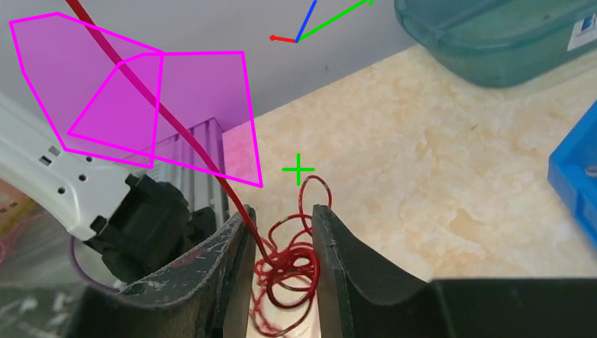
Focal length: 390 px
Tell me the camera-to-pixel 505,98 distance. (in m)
Depth: 0.463m.
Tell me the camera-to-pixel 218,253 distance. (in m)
Its depth is about 0.095m.
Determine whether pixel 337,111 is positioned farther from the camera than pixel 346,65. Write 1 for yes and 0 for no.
0
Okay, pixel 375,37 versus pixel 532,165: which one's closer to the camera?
It looks like pixel 532,165 is nearer.
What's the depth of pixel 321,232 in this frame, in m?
Its depth is about 0.113m.
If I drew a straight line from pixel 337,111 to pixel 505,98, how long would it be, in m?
I get 0.218m.
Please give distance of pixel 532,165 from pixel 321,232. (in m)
0.363m
